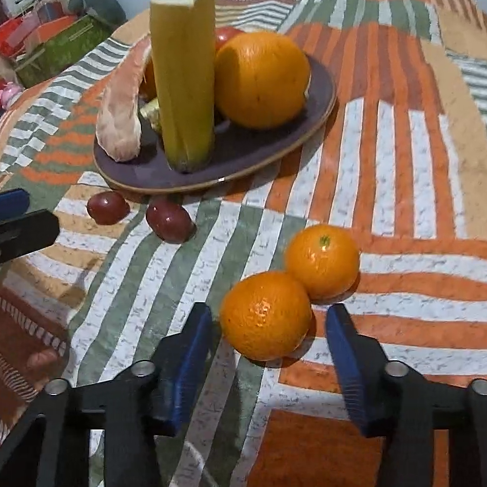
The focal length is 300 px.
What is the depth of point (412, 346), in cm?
11.3
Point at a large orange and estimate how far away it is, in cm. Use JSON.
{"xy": [265, 315], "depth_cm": 10.7}
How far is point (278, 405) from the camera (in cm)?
11.2
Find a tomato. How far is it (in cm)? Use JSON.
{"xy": [225, 33], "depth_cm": 21.7}
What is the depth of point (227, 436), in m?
0.10
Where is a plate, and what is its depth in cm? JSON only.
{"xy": [241, 152], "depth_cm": 18.6}
